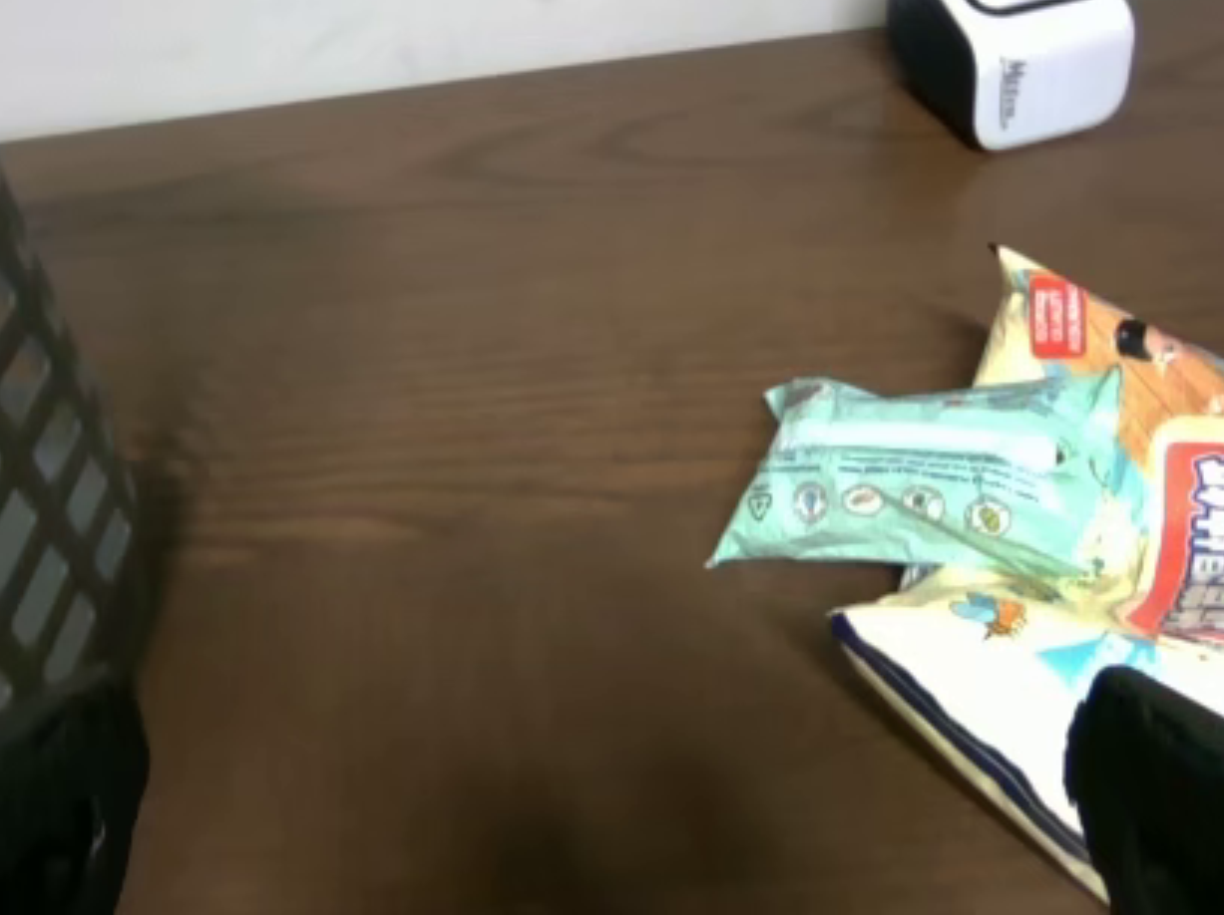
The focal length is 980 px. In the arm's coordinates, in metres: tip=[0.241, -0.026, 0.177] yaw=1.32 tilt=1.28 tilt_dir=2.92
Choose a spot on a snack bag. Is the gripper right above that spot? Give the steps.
Snack bag: at (1222, 599)
Where the gripper would land: below the picture
Gap right in the picture ≈ 0.157 m
Gap up in the picture ≈ 0.104 m
Picture right, in the arm's axes = (cos(yaw), sin(yaw)) = (cos(1.32), sin(1.32)) = (0.248, 0.969)
Picture up, in the arm's axes = (-sin(yaw), cos(yaw)) = (-0.969, 0.248)
Move = gap right × picture right + gap up × picture up = 0.157 × (0.248, 0.969) + 0.104 × (-0.969, 0.248) = (-0.062, 0.178) m
New position = tip + move = (0.241, -0.026) + (-0.062, 0.178) = (0.179, 0.152) m
Length of the move = √((-0.062)² + 0.178²) = 0.188 m
Lined up (within 0.02 m)? 0.188 ≥ 0.02, so no
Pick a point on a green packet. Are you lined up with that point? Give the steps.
Green packet: at (956, 479)
Where the gripper would land: below the picture
Gap right in the picture ≈ 0.094 m
Gap up in the picture ≈ 0.143 m
Picture right, in the arm's axes = (cos(yaw), sin(yaw)) = (cos(1.32), sin(1.32)) = (0.248, 0.969)
Picture up, in the arm's axes = (-sin(yaw), cos(yaw)) = (-0.969, 0.248)
Move = gap right × picture right + gap up × picture up = 0.094 × (0.248, 0.969) + 0.143 × (-0.969, 0.248) = (-0.115, 0.127) m
New position = tip + move = (0.241, -0.026) + (-0.115, 0.127) = (0.126, 0.101) m
Length of the move = √((-0.115)² + 0.127²) = 0.171 m
Lined up (within 0.02 m)? 0.171 ≥ 0.02, so no
